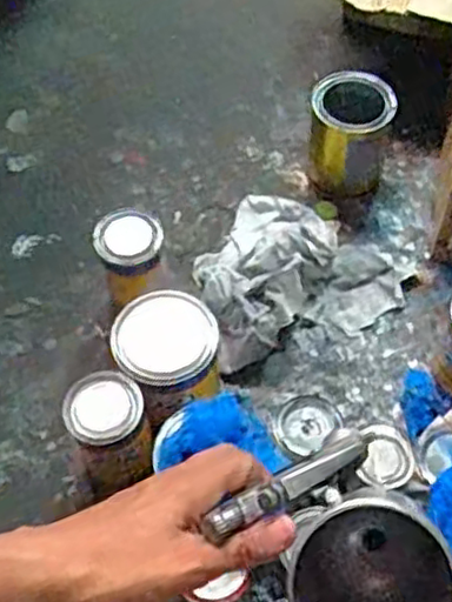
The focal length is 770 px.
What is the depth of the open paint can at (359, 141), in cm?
100.3
